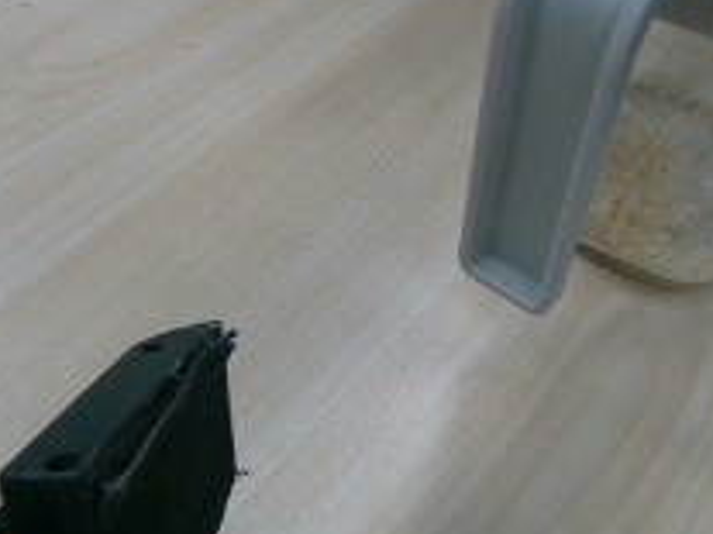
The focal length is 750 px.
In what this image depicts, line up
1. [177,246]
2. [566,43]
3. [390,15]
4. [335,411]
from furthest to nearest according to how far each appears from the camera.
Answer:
[390,15] → [177,246] → [335,411] → [566,43]

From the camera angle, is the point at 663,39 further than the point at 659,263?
No

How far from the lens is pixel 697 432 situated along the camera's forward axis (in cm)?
15.5

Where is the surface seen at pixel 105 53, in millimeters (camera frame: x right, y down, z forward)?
(-77, -66, 245)

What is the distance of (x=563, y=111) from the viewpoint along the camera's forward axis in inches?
4.79

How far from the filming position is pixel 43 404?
0.557ft

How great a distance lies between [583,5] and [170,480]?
0.291 feet

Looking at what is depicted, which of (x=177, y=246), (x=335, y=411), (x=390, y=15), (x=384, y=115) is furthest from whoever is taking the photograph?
(x=390, y=15)

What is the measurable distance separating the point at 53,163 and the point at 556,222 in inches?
5.70

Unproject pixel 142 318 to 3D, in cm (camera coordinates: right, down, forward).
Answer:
(-5.0, 1.2, 18.3)

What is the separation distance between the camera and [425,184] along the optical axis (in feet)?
0.676

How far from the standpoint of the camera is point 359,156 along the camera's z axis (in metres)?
0.212

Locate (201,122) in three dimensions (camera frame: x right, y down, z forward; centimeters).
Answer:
(-4.4, -4.1, 22.3)

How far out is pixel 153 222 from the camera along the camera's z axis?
0.656ft

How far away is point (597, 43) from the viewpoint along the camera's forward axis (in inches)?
4.42

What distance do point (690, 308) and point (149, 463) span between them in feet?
0.479

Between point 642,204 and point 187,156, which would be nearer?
point 642,204

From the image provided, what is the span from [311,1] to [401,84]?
5.3cm

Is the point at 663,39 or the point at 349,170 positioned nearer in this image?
the point at 663,39

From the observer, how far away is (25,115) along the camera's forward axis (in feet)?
0.745

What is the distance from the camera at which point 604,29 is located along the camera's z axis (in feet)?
0.365

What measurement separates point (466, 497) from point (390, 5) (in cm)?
17.4
